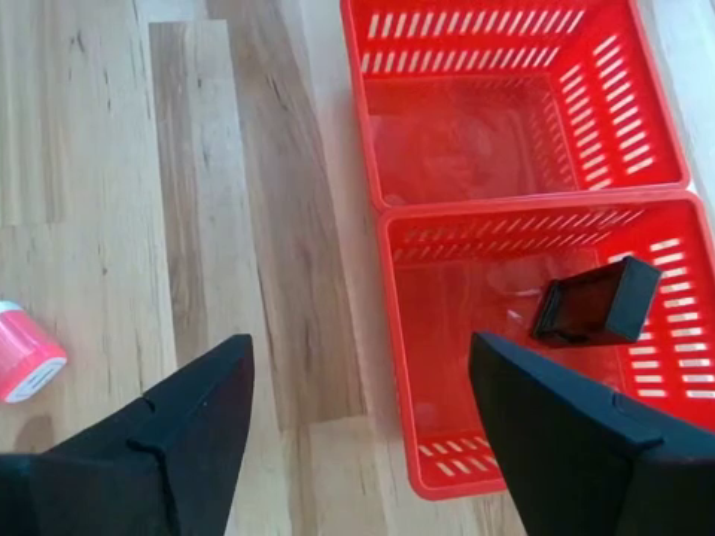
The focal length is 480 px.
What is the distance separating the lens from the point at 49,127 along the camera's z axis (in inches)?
9.57

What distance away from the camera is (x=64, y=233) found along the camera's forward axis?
0.763 ft

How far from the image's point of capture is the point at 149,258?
0.238m

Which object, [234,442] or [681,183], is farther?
[681,183]

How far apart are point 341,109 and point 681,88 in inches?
8.93

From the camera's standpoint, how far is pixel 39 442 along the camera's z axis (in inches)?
8.24

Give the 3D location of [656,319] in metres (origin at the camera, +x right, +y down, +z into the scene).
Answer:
(0.149, 0.026, 0.250)

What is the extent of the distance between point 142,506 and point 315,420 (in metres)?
0.189

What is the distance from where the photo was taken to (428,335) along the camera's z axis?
9.91 inches

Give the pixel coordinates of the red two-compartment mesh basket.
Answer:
(674,177)

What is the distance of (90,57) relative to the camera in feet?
0.839

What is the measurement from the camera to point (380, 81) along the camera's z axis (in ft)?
0.921

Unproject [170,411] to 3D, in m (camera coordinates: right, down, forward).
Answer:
(-0.027, 0.021, 0.067)

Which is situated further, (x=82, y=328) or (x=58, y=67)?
(x=58, y=67)

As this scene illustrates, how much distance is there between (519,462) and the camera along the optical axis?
0.088 metres

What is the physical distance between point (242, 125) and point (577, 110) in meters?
0.195

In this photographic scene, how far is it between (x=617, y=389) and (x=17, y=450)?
29.8cm

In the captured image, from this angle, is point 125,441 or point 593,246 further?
point 593,246
